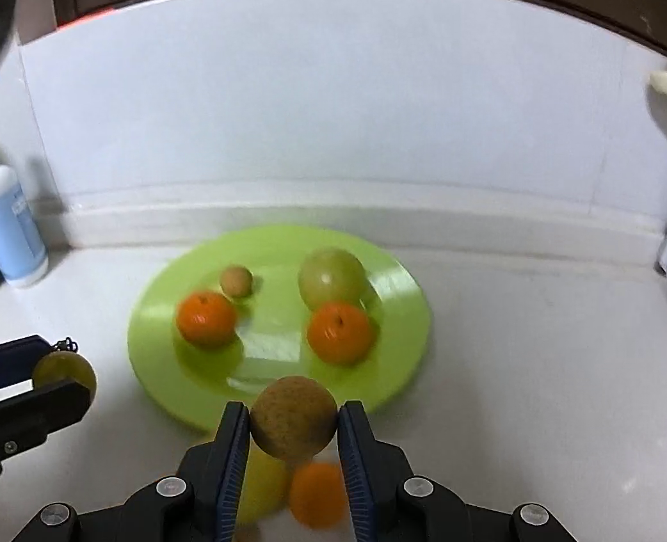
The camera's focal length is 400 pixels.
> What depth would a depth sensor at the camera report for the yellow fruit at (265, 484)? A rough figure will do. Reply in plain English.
In this image, the depth of the yellow fruit at (265, 484) is roughly 159 mm.
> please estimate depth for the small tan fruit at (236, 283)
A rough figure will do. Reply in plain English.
The photo places the small tan fruit at (236, 283) at a depth of 298 mm.
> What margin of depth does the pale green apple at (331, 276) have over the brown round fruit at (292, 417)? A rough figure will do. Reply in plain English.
The pale green apple at (331, 276) sits deeper in the scene than the brown round fruit at (292, 417), by 161 mm.
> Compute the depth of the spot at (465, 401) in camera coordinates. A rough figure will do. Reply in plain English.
Along the camera's viewing axis, the spot at (465, 401) is 239 mm out.
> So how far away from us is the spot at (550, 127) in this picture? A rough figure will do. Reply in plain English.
The camera sees the spot at (550, 127) at a depth of 311 mm.
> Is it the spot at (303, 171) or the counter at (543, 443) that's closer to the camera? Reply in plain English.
Between the spot at (303, 171) and the counter at (543, 443), the one closer to the camera is the counter at (543, 443).
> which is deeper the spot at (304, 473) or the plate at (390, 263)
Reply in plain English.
When the spot at (304, 473) and the plate at (390, 263) are compared by camera distance, the farther is the plate at (390, 263).
